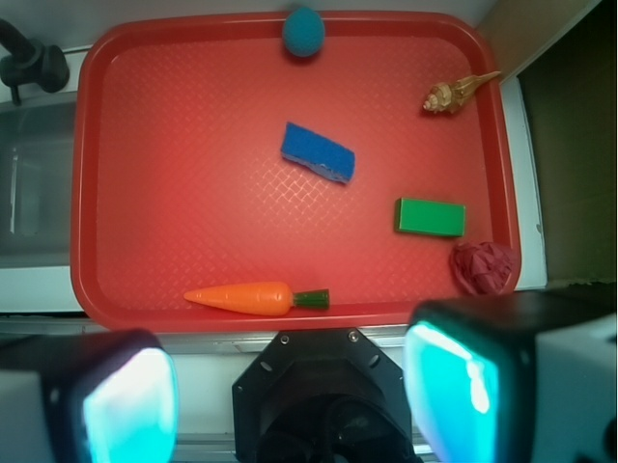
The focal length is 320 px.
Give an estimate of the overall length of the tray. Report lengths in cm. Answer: ~38.8 cm.
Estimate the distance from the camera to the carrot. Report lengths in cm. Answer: ~26.0 cm.
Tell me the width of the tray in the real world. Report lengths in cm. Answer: ~24.7 cm.
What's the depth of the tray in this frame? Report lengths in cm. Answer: ~28.0 cm.
